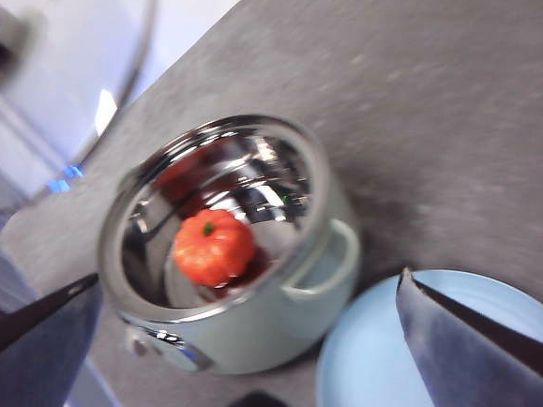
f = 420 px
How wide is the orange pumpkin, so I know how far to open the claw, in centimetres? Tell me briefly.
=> To fit around the orange pumpkin, the fingers should spread 8.0 centimeters.
